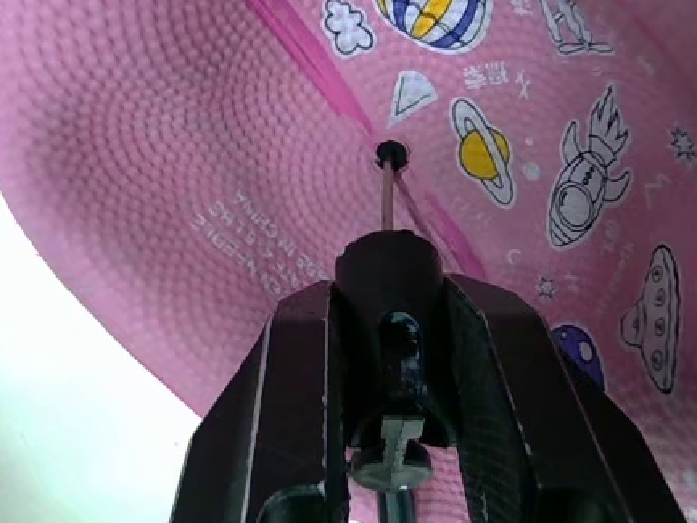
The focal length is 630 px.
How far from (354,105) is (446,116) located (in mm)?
17

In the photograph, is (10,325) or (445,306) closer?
(445,306)

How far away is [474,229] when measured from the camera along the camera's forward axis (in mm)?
126

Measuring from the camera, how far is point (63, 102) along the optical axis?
90mm

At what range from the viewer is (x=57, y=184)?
0.309 ft

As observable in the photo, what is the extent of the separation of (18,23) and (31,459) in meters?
0.127

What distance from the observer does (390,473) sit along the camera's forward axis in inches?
3.75

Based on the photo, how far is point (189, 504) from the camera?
0.198ft

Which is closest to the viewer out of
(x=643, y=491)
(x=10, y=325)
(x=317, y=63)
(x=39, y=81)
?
(x=643, y=491)

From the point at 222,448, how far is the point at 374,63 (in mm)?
78

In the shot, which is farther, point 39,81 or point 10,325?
point 10,325

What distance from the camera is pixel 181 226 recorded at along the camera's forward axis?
10.4 centimetres

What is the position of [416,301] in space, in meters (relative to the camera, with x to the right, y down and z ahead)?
(0.010, 0.006, 0.091)

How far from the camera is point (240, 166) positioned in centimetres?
11.0

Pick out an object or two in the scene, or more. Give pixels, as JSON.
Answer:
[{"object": "needle", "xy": [390, 195]}]

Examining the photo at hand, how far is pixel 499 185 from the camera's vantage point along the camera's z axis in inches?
4.70

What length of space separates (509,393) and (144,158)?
0.066 m

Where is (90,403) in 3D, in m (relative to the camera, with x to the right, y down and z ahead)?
(-0.070, 0.039, 0.169)
